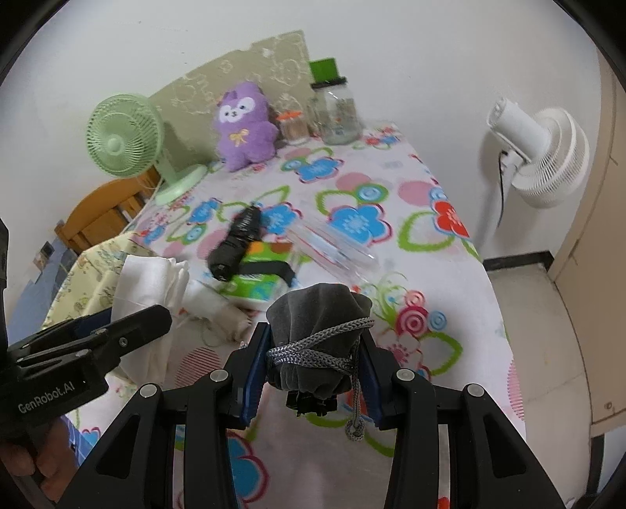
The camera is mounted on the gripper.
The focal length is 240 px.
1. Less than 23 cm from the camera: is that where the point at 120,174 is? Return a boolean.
false
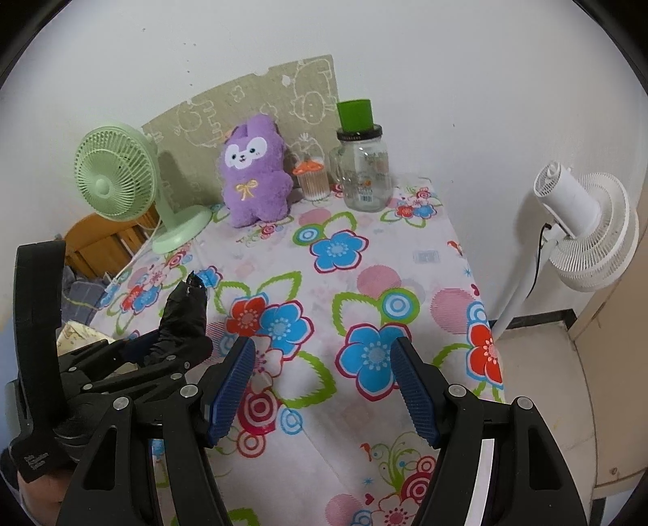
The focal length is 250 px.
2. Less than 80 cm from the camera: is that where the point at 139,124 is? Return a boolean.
true
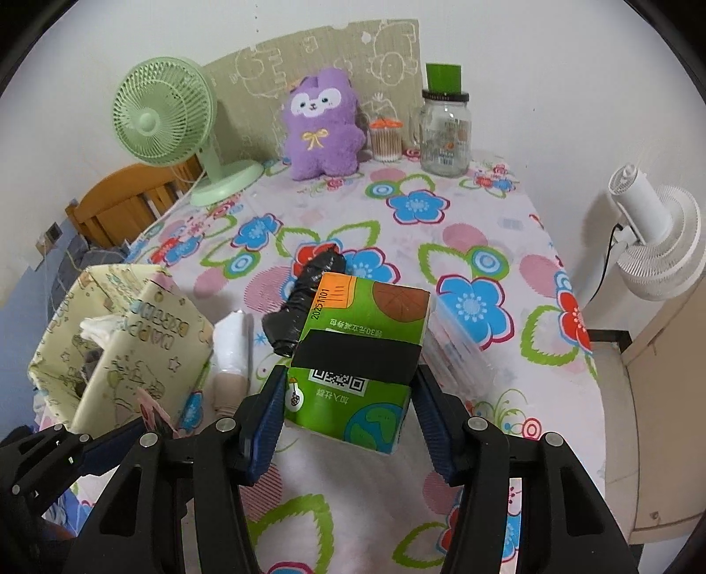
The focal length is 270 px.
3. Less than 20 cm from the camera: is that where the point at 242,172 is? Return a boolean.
false
